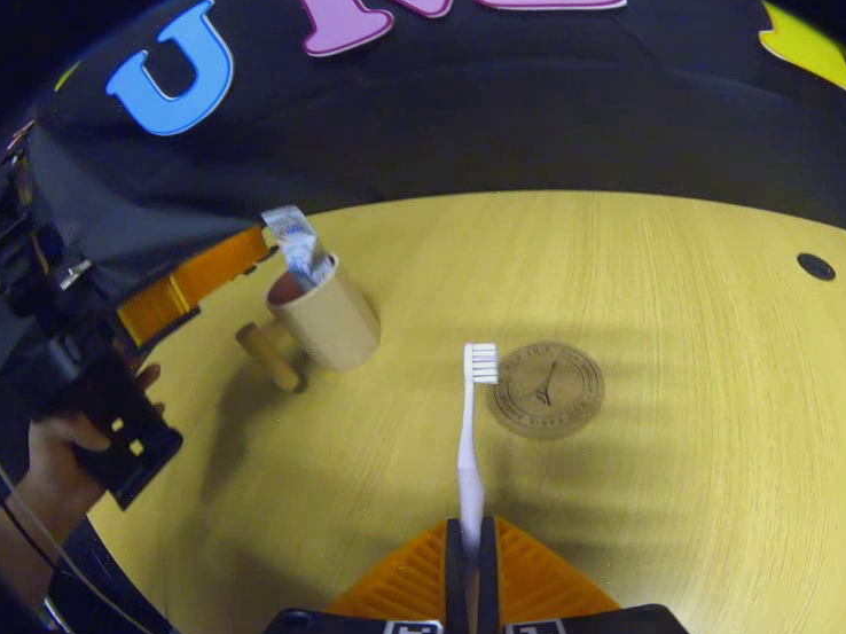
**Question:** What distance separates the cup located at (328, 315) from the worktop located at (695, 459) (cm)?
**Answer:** 32.0cm

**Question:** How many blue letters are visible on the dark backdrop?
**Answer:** There is one blue letter.

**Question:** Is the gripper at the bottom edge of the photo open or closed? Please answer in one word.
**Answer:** Closed

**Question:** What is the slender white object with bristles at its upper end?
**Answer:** A toothbrush

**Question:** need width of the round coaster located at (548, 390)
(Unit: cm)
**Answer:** 8.9cm

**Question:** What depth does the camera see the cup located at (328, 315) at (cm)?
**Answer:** 30.5cm

